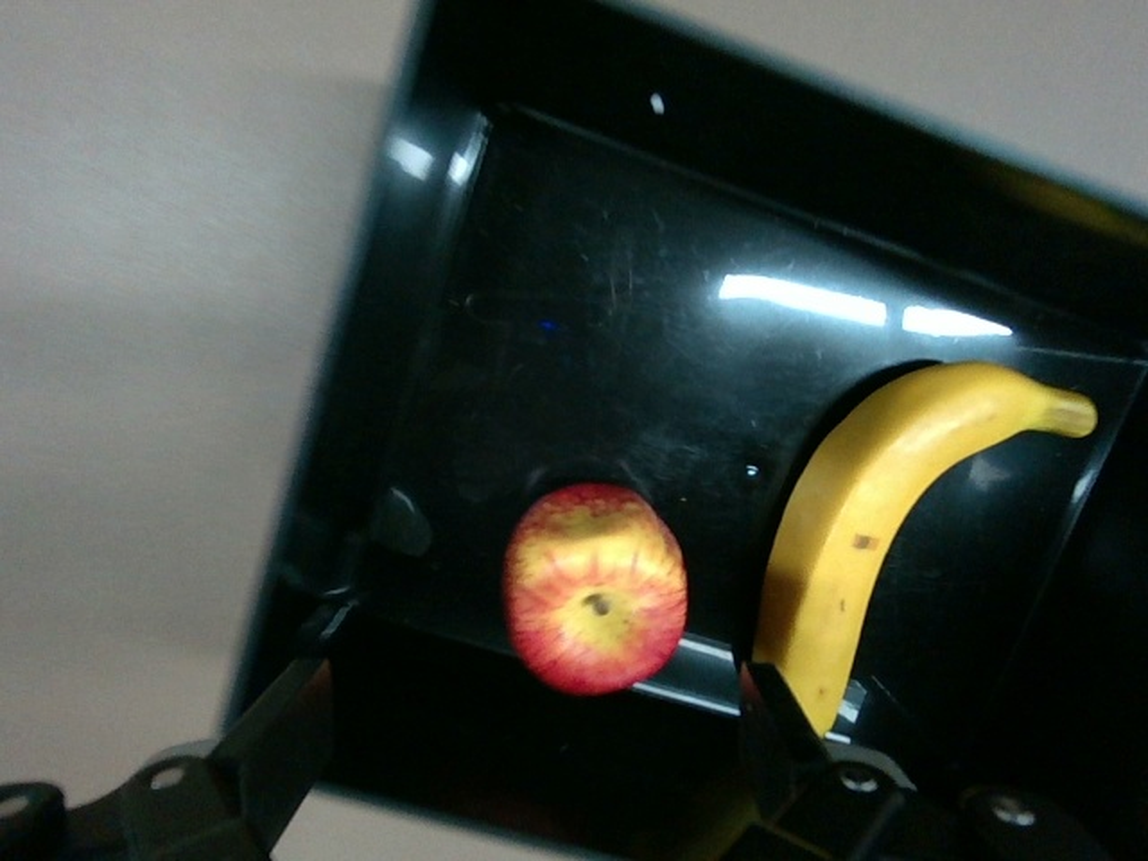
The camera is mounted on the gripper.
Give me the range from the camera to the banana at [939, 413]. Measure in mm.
~264 mm
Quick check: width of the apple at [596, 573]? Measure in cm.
~6.5 cm
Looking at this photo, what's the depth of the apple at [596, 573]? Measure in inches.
~9.4 in
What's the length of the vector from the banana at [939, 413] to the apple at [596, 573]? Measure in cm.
~14.5 cm
